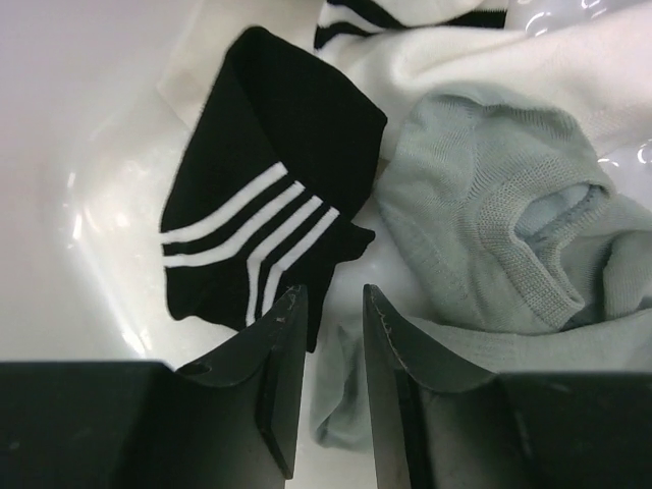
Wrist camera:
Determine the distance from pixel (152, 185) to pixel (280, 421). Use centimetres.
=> They're about 14.5 centimeters apart.
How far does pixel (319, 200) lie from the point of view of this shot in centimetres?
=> About 13.5 centimeters from the camera.
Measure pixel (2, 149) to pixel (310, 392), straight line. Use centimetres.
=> Roughly 16.8 centimeters.
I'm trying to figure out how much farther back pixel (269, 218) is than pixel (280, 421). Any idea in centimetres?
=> My estimate is 5.9 centimeters.
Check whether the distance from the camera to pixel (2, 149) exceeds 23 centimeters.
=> no
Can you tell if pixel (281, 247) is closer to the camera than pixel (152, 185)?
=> yes
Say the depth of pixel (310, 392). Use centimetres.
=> Around 18.2 centimeters.
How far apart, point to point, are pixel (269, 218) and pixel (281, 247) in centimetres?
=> Around 1.2 centimeters.
